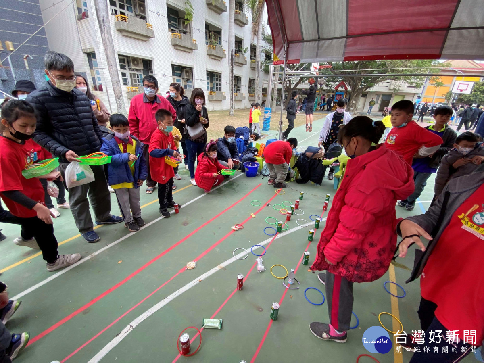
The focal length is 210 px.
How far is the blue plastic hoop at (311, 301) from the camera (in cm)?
237.7
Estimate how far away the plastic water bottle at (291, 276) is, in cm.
244.1
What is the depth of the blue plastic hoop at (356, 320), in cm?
208.0
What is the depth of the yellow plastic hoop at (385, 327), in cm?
211.1
